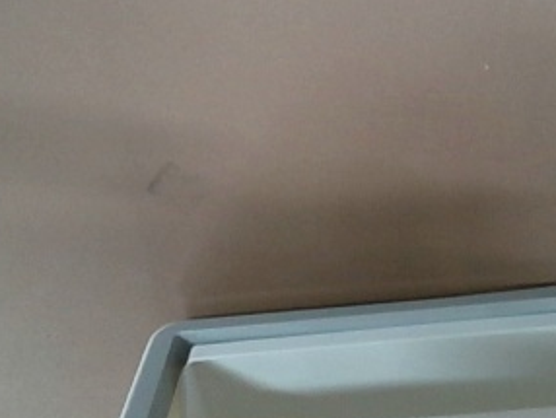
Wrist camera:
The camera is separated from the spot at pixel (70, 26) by 0.332 m.
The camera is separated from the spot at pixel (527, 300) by 0.359 m.
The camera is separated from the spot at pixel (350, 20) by 0.318 m.
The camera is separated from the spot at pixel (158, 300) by 0.393 m.
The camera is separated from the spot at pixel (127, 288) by 0.391 m.
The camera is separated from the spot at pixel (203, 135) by 0.348 m.
